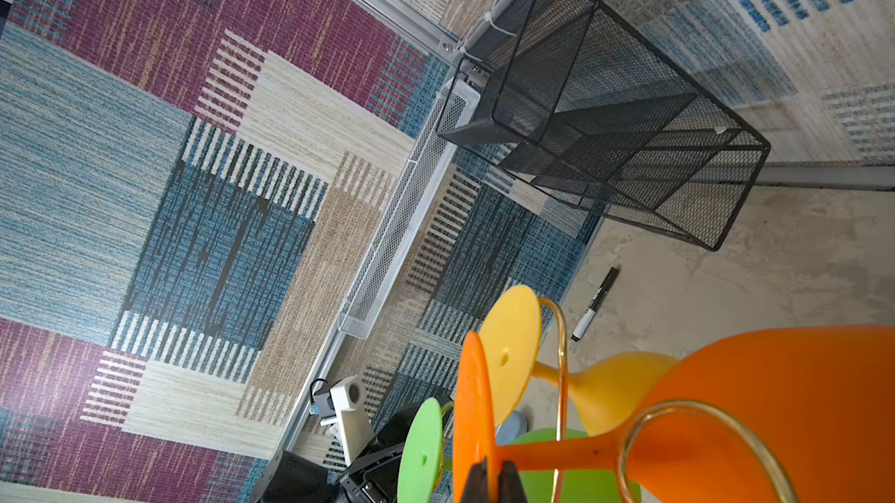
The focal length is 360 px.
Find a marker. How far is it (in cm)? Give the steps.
Position in the image: (612, 273)
Endpoints: (574, 340), (616, 268)
Size in pixels = sqrt((616 - 574)**2 + (340 - 268)**2) = 83 px
True size ~ 14.6 cm
Depth = focal length * true size / size in pixels = 360 * 14.6 / 83 = 63.3 cm
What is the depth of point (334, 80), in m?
0.616
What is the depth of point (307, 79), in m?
0.604
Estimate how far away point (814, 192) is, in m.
0.416
